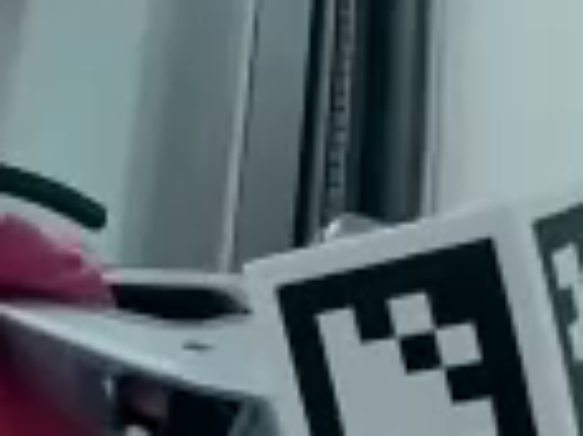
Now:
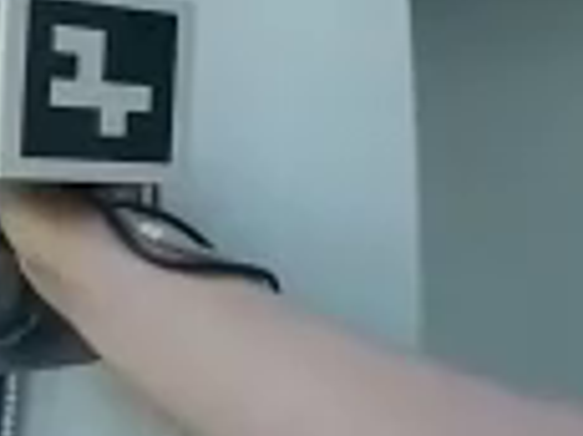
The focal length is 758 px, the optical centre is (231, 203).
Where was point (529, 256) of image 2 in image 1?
out of view
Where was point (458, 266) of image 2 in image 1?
out of view
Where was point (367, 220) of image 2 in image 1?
out of view
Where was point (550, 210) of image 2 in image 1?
out of view
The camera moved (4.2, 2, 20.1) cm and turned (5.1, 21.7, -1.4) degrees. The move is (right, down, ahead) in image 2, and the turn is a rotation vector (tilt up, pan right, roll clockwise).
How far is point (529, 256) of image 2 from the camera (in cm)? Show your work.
Match in image 1: out of view, so can't triangulate
Depth ≈ 199.0 cm
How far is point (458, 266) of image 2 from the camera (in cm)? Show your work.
Match in image 1: out of view, so can't triangulate
Depth ≈ 202.1 cm
